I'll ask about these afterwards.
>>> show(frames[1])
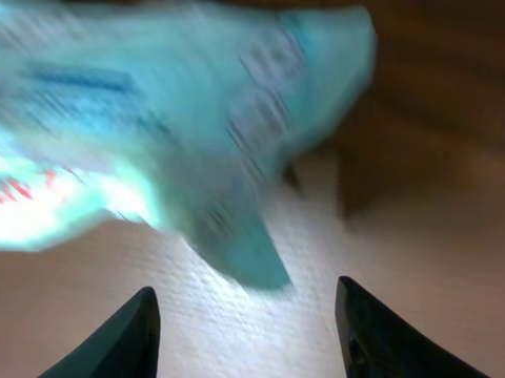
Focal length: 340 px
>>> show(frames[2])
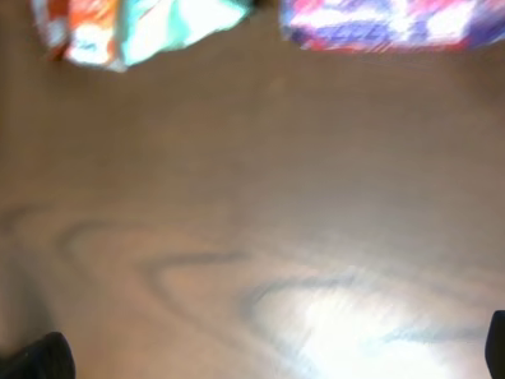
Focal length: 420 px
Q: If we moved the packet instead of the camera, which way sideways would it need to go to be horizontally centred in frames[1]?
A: right
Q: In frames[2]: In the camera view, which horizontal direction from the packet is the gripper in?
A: left
